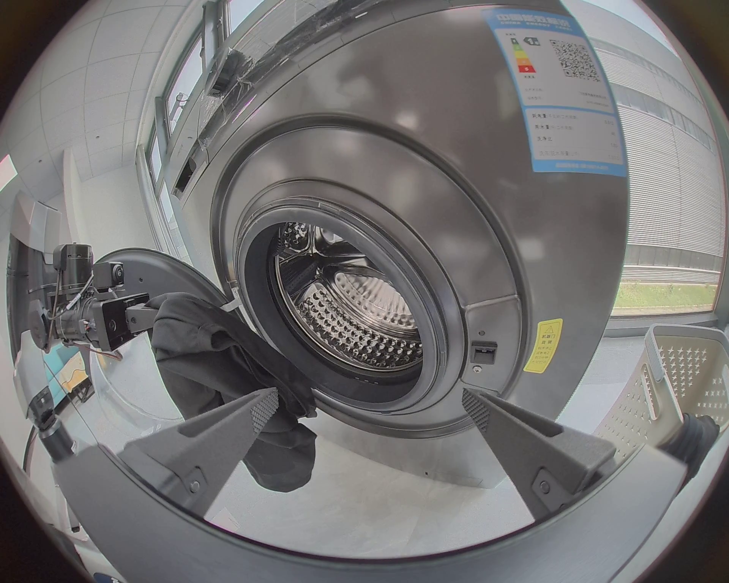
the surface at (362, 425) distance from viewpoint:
323 mm.
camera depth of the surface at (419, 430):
252 mm.
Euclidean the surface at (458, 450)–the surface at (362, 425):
173 mm.
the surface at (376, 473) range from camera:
405 mm.
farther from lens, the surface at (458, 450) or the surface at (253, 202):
The surface at (458, 450).
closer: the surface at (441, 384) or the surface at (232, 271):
The surface at (441, 384).
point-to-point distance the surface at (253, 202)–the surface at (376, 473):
639 mm.
